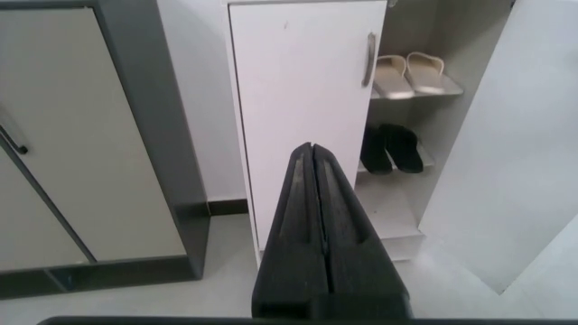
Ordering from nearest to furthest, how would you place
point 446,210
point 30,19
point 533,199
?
point 30,19, point 533,199, point 446,210

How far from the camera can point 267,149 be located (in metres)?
0.587

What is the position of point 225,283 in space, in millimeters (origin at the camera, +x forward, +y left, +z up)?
(891, 182, -347)

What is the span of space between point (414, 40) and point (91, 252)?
0.977 m

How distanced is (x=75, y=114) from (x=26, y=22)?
14.4 centimetres

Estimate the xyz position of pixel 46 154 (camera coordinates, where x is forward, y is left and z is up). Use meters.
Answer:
(0.554, 0.445, 0.022)

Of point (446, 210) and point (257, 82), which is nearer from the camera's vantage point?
point (257, 82)

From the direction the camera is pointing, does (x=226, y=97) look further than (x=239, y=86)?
Yes

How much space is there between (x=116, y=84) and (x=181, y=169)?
1.045 ft

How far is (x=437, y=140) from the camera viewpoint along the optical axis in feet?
2.414

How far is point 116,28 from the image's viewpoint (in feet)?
1.485

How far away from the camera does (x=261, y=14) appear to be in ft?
1.419

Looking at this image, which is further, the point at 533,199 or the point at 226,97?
the point at 226,97

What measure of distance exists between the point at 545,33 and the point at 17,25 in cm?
77.2

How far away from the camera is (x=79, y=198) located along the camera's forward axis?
2.064 feet

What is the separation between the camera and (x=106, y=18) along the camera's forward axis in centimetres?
42.6

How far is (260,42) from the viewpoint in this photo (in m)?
0.457

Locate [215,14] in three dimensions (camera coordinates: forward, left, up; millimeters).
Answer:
(671, 160, 342)

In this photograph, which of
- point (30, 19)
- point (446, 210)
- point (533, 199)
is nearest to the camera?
point (30, 19)

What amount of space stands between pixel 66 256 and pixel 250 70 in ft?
2.248

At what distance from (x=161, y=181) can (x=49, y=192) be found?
0.231m

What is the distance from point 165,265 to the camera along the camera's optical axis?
2.672 feet

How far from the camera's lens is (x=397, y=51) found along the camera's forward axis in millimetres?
768
